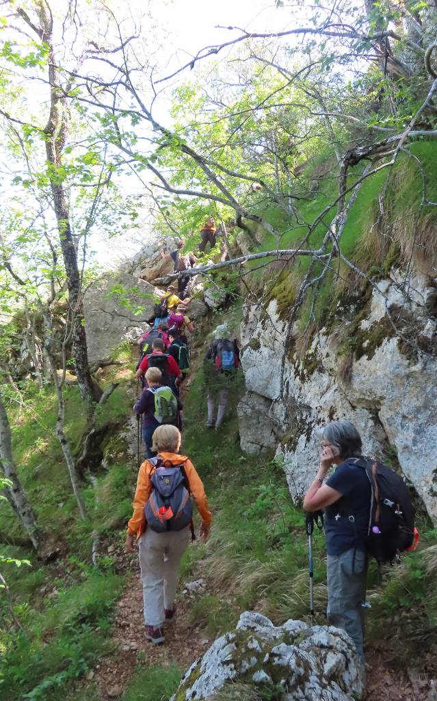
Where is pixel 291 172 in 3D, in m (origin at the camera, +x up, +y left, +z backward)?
(5.11, -2.10, -12.03)

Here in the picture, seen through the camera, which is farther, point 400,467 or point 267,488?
point 267,488

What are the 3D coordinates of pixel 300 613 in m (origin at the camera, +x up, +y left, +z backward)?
(-2.46, -0.77, -3.94)

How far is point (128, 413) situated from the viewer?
10328 mm

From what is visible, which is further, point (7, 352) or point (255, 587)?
point (7, 352)

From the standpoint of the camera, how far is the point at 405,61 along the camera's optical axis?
6.16m

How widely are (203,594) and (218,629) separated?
0.70m

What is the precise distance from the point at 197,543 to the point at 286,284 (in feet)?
14.7

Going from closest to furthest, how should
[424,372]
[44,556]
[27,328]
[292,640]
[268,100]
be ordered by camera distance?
[292,640] < [424,372] < [44,556] < [268,100] < [27,328]

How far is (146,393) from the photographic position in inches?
262

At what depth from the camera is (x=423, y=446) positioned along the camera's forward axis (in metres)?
3.88

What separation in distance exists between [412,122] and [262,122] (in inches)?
245

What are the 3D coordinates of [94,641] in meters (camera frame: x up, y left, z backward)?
(-3.22, 1.38, -4.64)

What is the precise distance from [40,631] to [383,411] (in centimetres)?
504

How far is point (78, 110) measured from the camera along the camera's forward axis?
7629 mm

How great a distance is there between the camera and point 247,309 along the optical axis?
29.4ft

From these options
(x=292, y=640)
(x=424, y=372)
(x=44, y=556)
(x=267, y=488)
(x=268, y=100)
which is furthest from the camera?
(x=268, y=100)

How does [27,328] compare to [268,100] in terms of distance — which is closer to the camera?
[268,100]

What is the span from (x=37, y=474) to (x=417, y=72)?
11.3m

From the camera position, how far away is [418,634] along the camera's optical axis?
3.26m

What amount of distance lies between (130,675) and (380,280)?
195 inches

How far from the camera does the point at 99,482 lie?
8945 millimetres

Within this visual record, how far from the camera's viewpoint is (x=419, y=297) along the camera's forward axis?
14.0 feet
